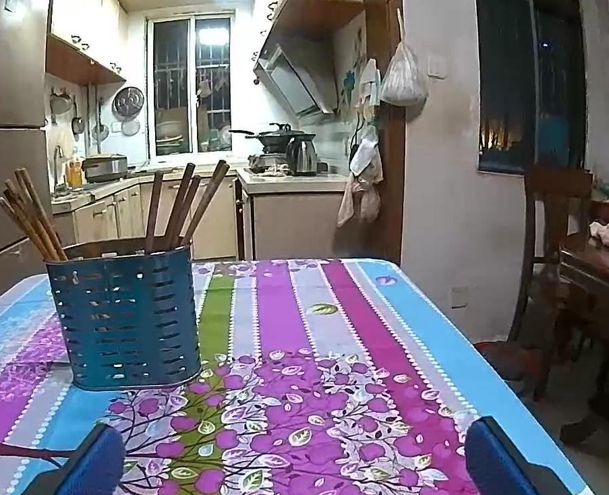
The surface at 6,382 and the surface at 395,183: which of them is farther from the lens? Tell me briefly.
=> The surface at 395,183 is further away.
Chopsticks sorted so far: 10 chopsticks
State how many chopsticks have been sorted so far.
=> 10 chopsticks
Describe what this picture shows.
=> A slotted holder with wooden sticks stands on a table with a bright floral and striped cover, with a kitchen counter, stove and window behind it.
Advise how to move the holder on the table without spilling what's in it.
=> Grip its sides and keep it upright
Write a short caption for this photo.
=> Home kitchen with a colorful table
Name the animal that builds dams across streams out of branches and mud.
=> The beaver builds dams out of branches and mud.
